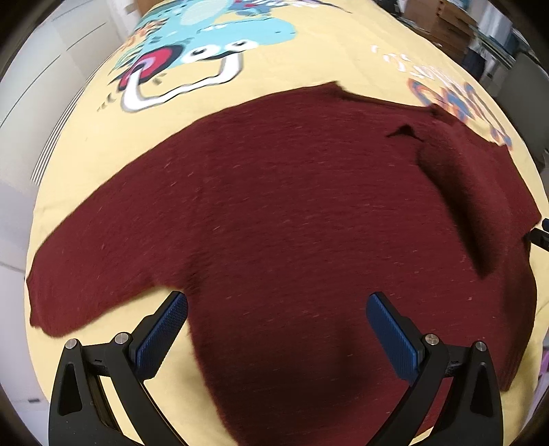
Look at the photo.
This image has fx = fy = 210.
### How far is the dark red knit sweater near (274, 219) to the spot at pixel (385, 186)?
roughly 112 mm

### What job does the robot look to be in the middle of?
Spreading out or folding a garment

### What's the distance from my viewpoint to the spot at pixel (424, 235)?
About 168 mm from the camera.

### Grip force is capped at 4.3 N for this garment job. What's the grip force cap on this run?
4.3 N

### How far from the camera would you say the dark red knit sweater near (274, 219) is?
Maybe 175 mm.

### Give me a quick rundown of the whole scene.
A dark red long-sleeved garment is spread over a pale yellow surface with cartoon prints on it. One sleeve stretches out to the left, while the fabric on the right is bunched and folded over. Black gripper fingers with blue pads come in from the bottom of the frame.

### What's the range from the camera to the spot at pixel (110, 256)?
I'd estimate 170 mm.

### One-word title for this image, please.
Laundry

